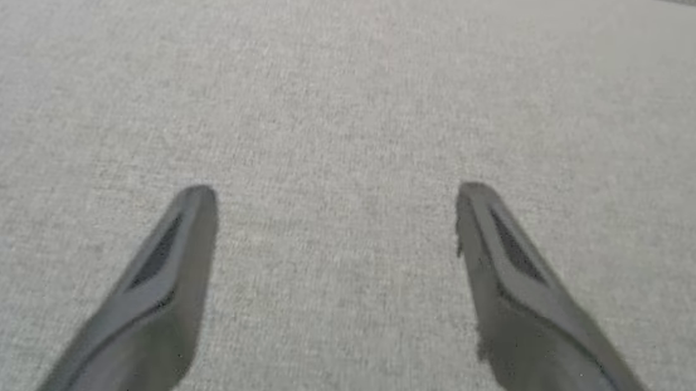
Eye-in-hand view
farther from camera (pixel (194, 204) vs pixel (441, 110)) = Pixel (441, 110)
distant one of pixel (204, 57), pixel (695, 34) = Pixel (695, 34)
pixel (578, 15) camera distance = 0.373 metres
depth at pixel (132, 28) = 0.283 metres
